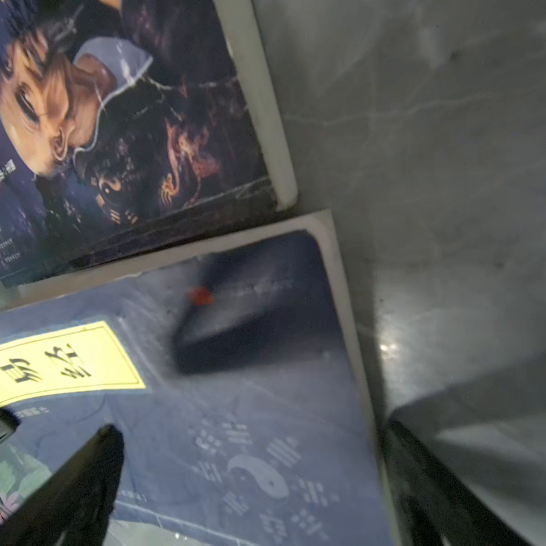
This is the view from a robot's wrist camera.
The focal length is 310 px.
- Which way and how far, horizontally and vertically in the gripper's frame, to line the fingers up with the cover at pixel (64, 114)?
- Go 60 mm left and 83 mm up.
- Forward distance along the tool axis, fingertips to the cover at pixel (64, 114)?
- 50 mm in the pointing direction.
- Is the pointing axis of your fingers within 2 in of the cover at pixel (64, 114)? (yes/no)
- no
